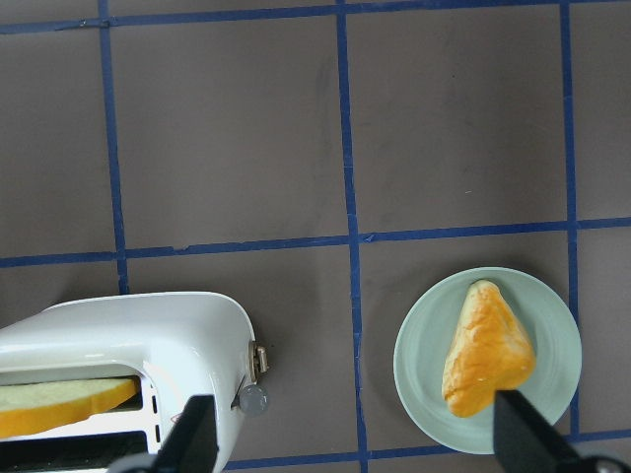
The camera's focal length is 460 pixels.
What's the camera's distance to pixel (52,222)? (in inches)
18.8 in.
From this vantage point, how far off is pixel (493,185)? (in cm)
49.1 cm.
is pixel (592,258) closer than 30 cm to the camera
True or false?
False.
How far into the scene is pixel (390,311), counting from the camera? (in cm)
49.6 cm.
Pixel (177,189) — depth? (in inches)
18.9 in.
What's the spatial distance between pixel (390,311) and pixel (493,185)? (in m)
0.175 m.
